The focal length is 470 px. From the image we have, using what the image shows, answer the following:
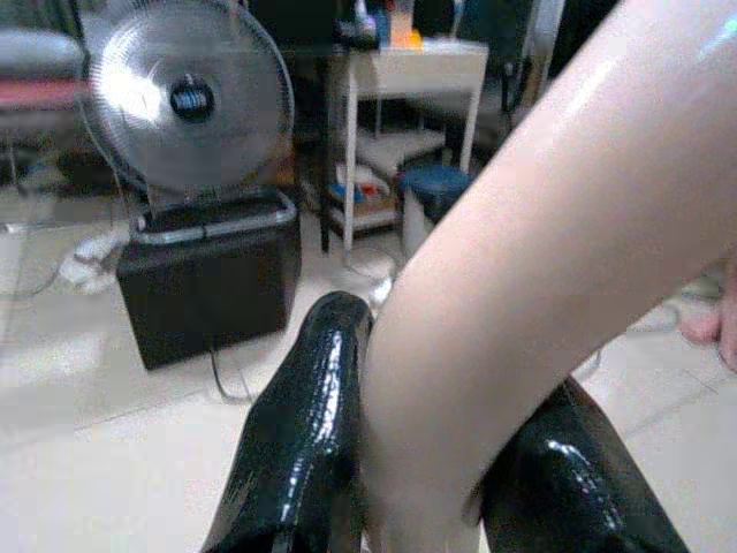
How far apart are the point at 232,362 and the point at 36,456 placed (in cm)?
40.8

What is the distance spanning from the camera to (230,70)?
978 mm

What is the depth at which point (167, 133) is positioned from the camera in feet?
3.15

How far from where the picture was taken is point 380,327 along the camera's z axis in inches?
2.51

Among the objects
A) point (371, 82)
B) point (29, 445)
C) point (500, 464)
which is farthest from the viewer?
point (371, 82)

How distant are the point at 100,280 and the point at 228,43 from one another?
0.80m

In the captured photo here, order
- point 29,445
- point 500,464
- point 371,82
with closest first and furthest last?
1. point 500,464
2. point 29,445
3. point 371,82

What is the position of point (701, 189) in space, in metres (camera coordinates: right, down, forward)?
(0.050, -0.012, 0.070)

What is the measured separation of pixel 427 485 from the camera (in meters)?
0.06

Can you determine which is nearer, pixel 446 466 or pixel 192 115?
pixel 446 466

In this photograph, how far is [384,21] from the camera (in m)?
1.34

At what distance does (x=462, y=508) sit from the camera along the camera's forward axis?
0.07 metres

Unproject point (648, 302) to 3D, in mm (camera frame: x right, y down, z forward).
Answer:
(50, 6, 83)

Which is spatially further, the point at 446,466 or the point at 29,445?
the point at 29,445

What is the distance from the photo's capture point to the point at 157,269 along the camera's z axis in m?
0.97

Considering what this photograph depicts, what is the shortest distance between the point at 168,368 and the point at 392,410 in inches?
45.61

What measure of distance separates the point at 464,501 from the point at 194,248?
1.03 metres

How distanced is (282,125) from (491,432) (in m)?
1.06

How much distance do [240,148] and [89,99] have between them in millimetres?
295

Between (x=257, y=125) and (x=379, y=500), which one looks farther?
(x=257, y=125)

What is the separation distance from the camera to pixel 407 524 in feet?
0.22

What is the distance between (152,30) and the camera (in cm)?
92.8

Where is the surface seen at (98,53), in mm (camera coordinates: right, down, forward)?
(-525, -421, 903)
